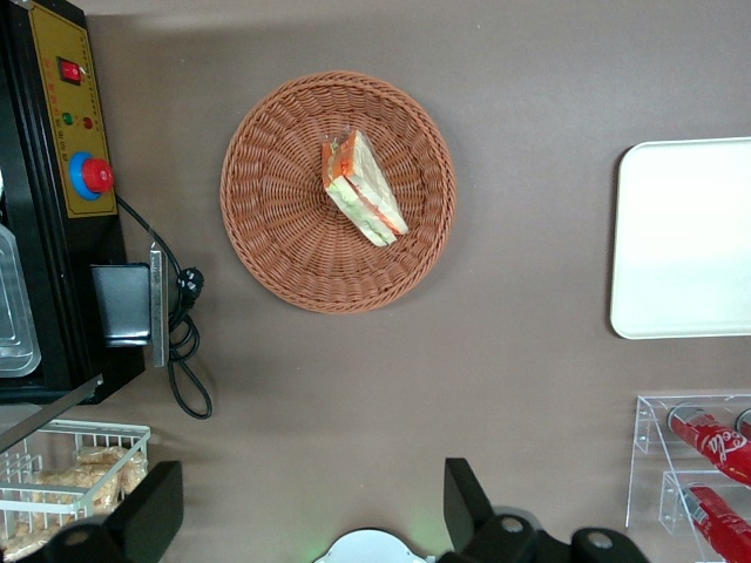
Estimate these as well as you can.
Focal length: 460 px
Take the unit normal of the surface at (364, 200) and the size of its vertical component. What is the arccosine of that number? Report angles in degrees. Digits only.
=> 49
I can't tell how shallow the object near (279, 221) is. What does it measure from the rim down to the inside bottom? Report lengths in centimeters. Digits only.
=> 4
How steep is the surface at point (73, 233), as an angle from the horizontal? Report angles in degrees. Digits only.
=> 87
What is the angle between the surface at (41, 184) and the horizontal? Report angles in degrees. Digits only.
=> 42
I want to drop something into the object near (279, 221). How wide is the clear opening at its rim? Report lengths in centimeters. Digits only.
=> 27
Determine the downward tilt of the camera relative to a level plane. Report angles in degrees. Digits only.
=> 79
